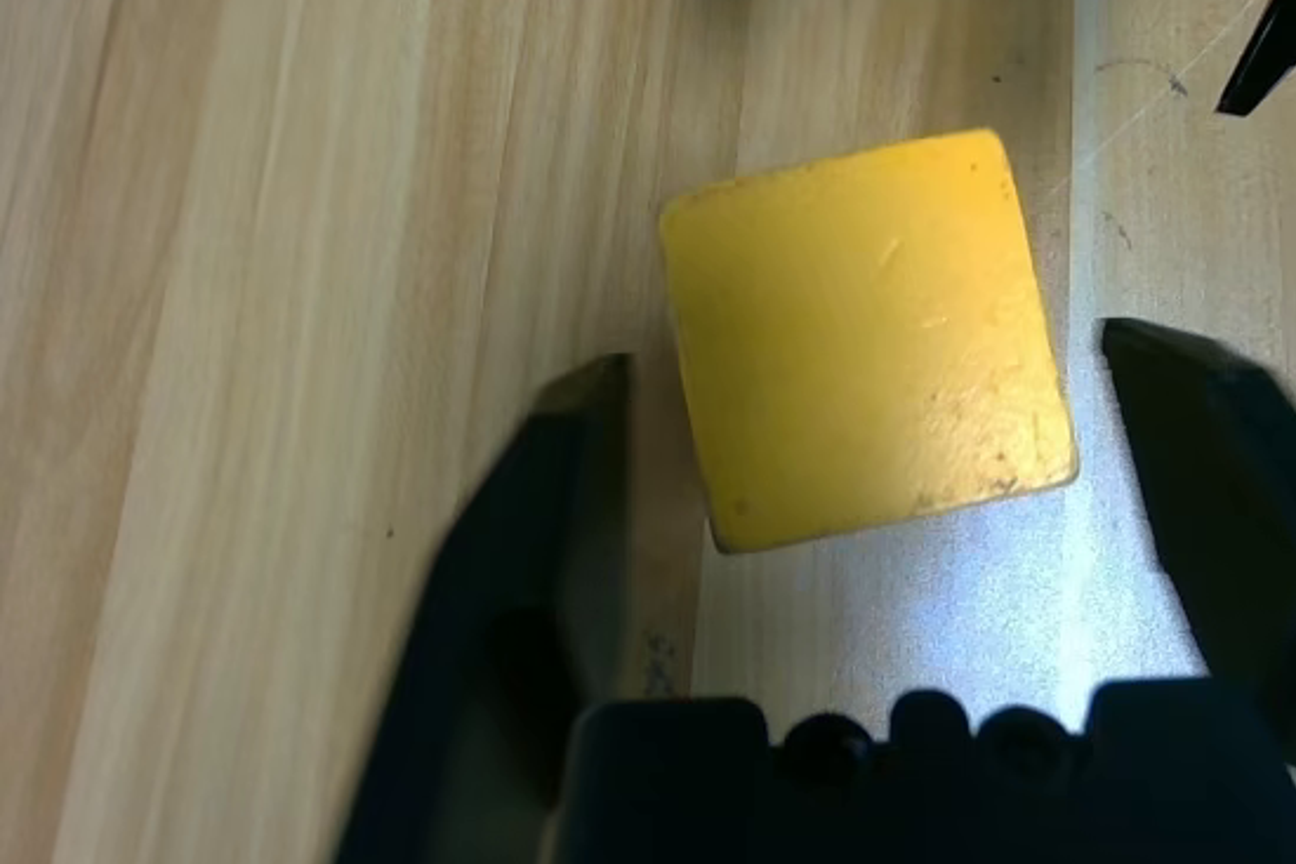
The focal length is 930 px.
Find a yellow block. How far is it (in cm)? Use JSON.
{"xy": [873, 375], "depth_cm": 11.0}
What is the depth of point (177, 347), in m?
0.22
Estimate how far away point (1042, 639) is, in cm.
20.6
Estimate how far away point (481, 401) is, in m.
0.22
